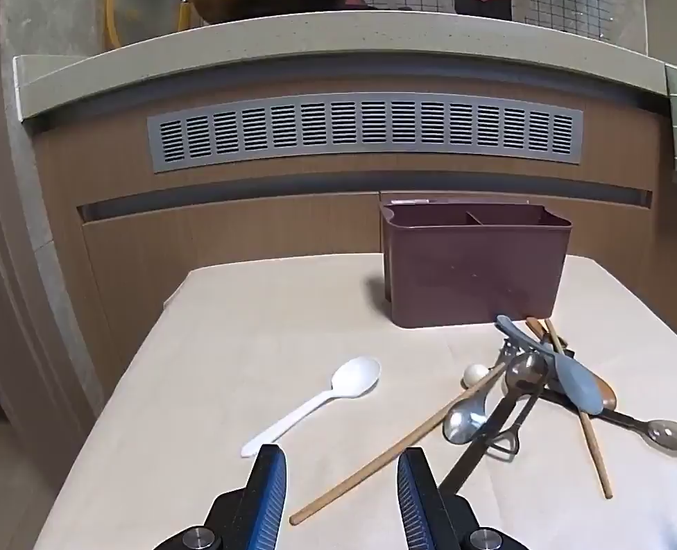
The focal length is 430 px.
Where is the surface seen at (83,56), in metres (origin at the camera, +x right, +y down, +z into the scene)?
(-0.452, -0.420, 0.605)

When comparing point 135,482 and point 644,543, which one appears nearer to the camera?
point 644,543

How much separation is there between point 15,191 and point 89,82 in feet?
0.583

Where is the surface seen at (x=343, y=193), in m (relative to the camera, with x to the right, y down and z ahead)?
(0.007, -0.108, 0.556)

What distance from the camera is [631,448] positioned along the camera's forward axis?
238 mm

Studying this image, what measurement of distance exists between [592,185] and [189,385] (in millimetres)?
584

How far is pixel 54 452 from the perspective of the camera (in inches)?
22.40

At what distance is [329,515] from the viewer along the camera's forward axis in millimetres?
217

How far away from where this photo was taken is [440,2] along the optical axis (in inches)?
35.64

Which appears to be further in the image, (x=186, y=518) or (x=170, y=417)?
(x=170, y=417)

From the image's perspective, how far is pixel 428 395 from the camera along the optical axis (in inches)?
12.47

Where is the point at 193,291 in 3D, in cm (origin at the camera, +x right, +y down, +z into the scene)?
(-17.9, 1.7, 51.2)

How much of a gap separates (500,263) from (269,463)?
0.332 meters

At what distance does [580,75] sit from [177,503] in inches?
25.84

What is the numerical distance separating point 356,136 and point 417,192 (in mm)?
109

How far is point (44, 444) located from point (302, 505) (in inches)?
23.89

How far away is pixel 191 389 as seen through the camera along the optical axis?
33.2cm

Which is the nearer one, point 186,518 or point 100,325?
point 186,518

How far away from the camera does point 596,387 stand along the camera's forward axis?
28.1 centimetres

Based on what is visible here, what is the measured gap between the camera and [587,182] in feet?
1.761

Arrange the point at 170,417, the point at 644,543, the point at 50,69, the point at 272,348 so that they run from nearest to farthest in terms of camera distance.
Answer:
the point at 644,543 → the point at 170,417 → the point at 272,348 → the point at 50,69

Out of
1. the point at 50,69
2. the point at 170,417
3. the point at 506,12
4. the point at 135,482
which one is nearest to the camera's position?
the point at 135,482

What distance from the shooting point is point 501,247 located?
374mm
